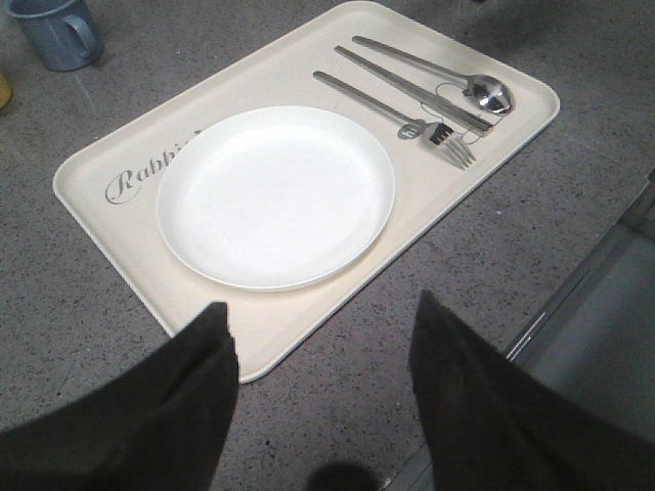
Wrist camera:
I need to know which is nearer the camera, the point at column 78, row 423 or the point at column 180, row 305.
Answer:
the point at column 78, row 423
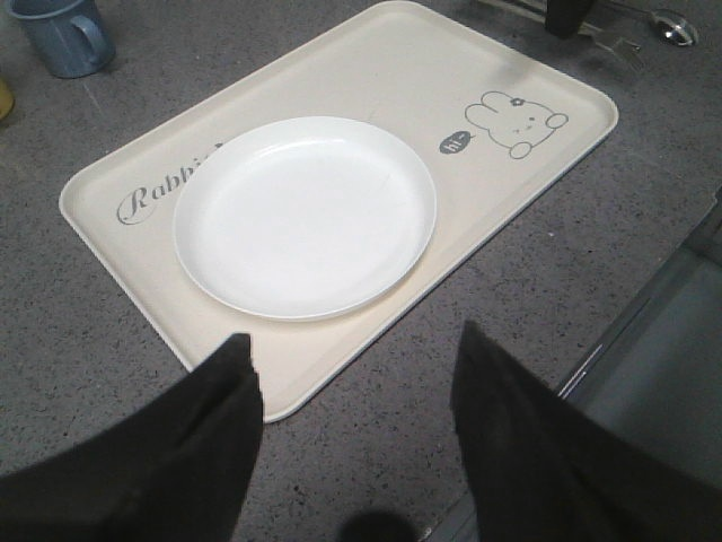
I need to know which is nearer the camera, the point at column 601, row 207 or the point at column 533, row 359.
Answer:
the point at column 533, row 359
